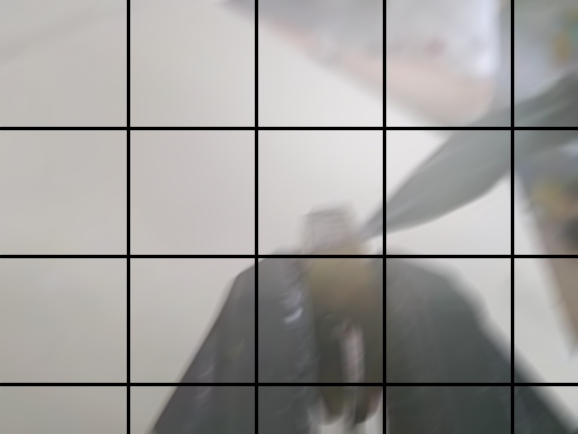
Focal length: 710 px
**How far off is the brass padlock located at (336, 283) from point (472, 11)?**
80.1 centimeters

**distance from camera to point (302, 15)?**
85.7 centimeters

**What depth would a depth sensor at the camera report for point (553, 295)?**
51.2 centimeters

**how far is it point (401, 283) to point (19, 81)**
31.0 centimeters

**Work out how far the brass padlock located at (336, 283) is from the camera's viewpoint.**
9.3 centimeters

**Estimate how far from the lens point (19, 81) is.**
34.8 centimeters

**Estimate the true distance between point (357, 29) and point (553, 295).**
46.9 centimeters

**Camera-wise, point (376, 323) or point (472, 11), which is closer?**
Point (376, 323)

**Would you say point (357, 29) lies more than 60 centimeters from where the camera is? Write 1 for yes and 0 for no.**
1

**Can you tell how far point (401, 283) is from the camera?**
8.6 centimeters

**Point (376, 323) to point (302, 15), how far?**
80.9 centimeters

